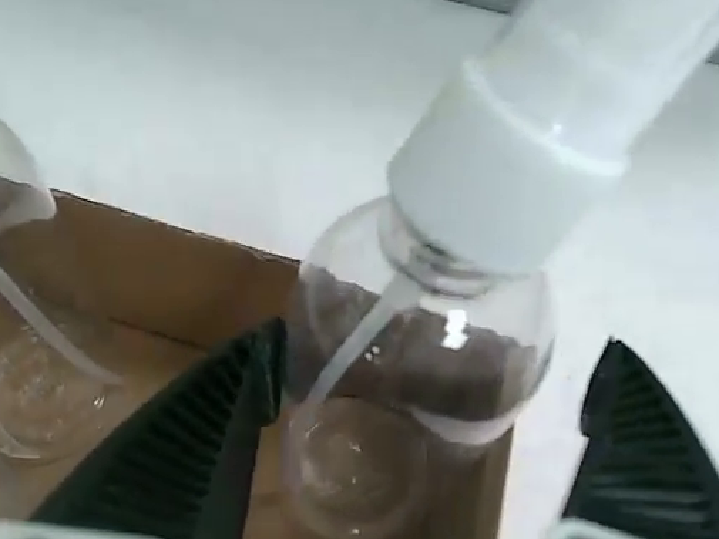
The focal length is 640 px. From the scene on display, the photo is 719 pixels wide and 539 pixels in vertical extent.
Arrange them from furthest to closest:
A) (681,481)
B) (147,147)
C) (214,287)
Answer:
(147,147)
(214,287)
(681,481)

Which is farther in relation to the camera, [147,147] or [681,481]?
[147,147]

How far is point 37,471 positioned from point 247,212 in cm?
10.3

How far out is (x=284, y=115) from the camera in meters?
0.257

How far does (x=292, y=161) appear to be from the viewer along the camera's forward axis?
0.242 m

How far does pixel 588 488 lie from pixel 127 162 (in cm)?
19.7

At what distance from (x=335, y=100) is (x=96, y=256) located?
0.132 meters

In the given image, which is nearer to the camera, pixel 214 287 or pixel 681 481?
pixel 681 481

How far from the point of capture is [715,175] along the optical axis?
0.852 feet

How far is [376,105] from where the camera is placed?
0.267 m

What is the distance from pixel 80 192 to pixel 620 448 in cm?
19.3

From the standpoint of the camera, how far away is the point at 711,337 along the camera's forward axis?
21.4 centimetres

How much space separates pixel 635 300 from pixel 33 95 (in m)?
0.234

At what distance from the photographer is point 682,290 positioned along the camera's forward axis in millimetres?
224

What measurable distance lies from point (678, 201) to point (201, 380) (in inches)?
8.21

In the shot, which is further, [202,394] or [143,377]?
[143,377]

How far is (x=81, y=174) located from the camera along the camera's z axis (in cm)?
22.7

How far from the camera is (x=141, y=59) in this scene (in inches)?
10.56

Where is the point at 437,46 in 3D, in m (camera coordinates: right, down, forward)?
(0.036, -0.102, 0.295)

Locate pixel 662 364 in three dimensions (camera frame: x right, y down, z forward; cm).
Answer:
(9.5, 3.0, 20.5)

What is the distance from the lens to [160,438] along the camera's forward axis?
9.6 cm

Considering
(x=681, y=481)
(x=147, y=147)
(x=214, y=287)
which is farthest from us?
(x=147, y=147)

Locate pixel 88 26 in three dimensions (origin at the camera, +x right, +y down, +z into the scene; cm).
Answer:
(-11.8, -10.6, 27.7)
